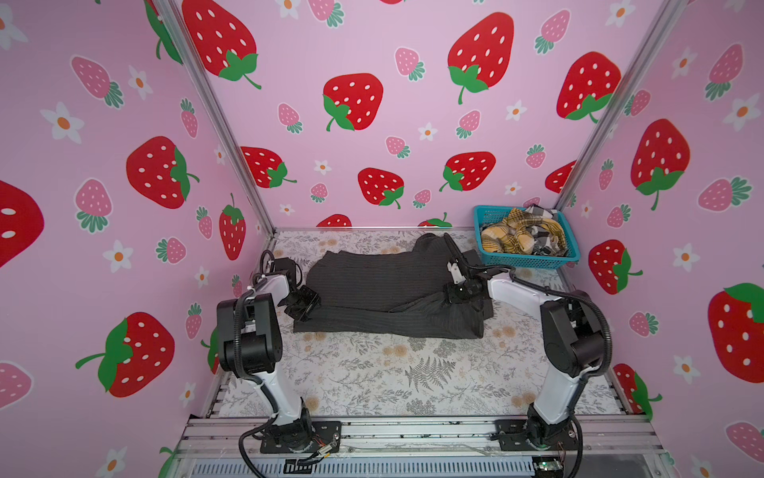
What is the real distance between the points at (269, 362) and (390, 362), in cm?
44.7
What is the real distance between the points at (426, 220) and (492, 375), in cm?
64.9
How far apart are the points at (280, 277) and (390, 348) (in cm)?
40.9
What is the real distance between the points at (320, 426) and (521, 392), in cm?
56.4
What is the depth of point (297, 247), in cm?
117.3
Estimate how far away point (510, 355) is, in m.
0.892
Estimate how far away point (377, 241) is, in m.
1.193
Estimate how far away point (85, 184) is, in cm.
52.1
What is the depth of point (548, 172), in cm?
107.3
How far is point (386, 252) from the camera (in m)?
1.157
